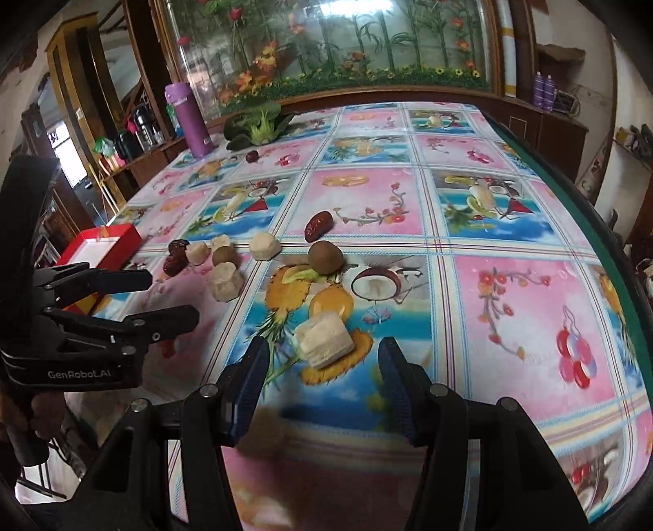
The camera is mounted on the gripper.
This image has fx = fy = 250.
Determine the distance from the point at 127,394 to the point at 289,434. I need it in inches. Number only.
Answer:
5.3
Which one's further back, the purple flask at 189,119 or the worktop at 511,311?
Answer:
purple flask
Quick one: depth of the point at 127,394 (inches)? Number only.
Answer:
5.2
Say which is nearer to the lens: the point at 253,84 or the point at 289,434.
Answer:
point at 289,434
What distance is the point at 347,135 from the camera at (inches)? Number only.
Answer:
15.7
